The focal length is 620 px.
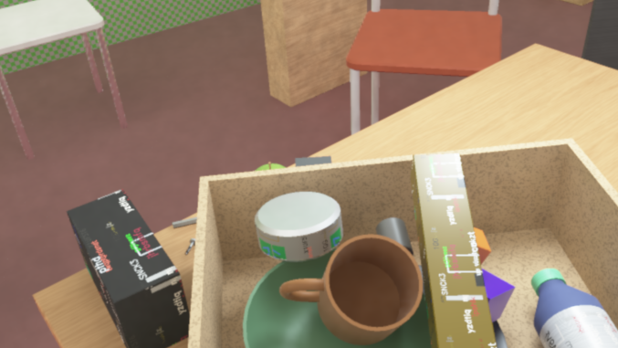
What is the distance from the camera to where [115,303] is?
56.4 cm

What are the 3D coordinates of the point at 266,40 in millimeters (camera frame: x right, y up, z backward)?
(-173, 536, -2498)

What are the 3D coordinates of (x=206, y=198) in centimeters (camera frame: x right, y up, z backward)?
(-10.4, -2.5, -63.2)

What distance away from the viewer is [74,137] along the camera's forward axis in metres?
2.472

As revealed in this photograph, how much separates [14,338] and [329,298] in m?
1.437

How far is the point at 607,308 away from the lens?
0.630m

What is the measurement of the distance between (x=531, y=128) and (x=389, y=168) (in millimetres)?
350

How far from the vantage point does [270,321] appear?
22.75 inches

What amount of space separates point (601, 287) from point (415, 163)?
22.5 centimetres

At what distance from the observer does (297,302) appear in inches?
23.68

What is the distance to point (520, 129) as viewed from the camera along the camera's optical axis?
3.023 feet

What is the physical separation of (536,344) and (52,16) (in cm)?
220.2

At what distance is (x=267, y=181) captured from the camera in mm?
664

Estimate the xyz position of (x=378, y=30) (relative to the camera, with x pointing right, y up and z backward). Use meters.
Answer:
(0.221, 0.459, -2.008)

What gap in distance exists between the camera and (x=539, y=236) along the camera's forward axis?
0.733 metres

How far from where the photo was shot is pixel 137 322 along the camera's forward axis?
59.1 cm
